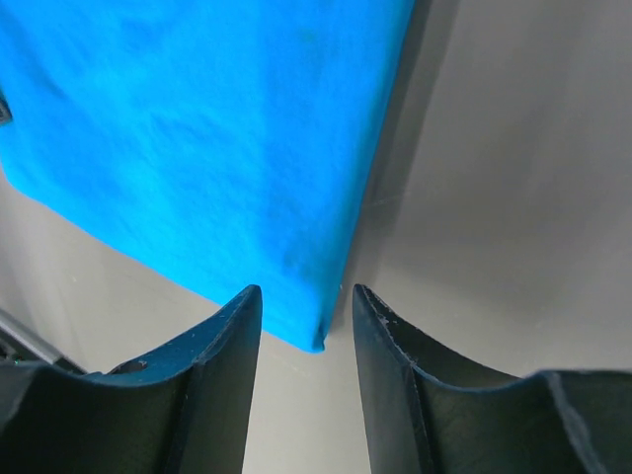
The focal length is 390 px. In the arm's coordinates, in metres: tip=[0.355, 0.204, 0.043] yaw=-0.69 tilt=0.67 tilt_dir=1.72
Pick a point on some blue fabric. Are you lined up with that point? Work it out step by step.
Blue fabric: at (200, 132)
Spot straight below the gripper: (321, 279)
Gap right in the image ≈ -0.053 m
Gap up in the image ≈ 0.053 m
Image right, in the arm's axes = (cos(yaw), sin(yaw)) = (cos(-0.69), sin(-0.69)) = (0.771, -0.637)
Image up, in the arm's axes = (-sin(yaw), cos(yaw)) = (0.637, 0.771)
Move = gap right × image right + gap up × image up = -0.053 × (0.771, -0.637) + 0.053 × (0.637, 0.771) = (-0.007, 0.075) m
Goal = tip + move = (0.355, 0.204) + (-0.007, 0.075) = (0.348, 0.279) m
Length of the move = √((-0.007)² + 0.075²) = 0.075 m
Lined up (within 0.02 m)? 0.075 ≥ 0.02, so no
